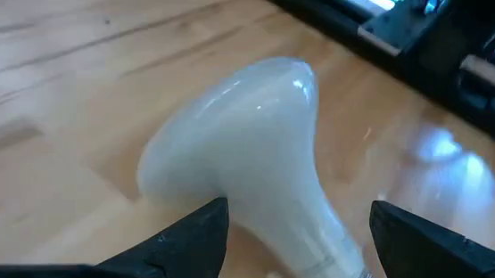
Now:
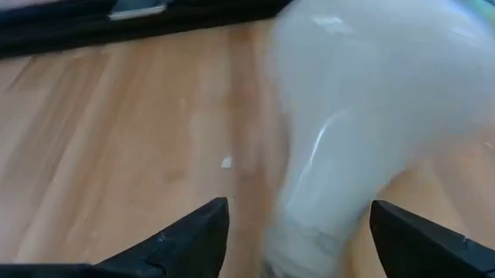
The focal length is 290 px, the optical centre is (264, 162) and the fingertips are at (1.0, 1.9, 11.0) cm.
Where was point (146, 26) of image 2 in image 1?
[370, 52]
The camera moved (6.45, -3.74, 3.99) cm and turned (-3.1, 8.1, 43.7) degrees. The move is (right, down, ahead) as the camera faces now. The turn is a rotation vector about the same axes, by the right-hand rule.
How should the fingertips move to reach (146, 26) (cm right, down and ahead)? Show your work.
Same point in image 1: (370, 52)
Lens distortion: small
Without the rotation = (370, 52) rotated by (3.1, -8.1, -43.7) degrees = (221, 9)
Parallax in x = 221 − 146 = 75 px
Pixels from centre = 221 − 264 = -43 px
Depth = (focal length × move right − pixels from centre × move ahead) / parallax = (290 × 6.45 − (-43) × 3.99) / 75 = (1870.5 − (-171.57)) / 75 = 2042.07 / 75 = 27.2 cm
Right of the camera ≈ -11.2 cm
Down from the camera ≈ -12.9 cm
From the fingertips = (right, down, depth) − fingertips = (-11.2, -12.9, 27.2) − (1.0, 1.9, 11.0) = (-12.2, -14.8, 16.2) cm
Between the fingers? no
